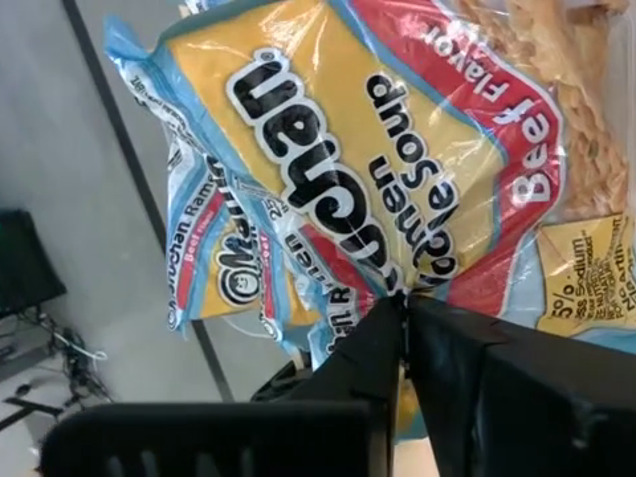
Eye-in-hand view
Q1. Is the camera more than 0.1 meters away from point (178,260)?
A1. Yes.

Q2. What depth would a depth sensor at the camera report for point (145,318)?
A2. Around 1.90 meters.

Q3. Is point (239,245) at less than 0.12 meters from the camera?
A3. No.

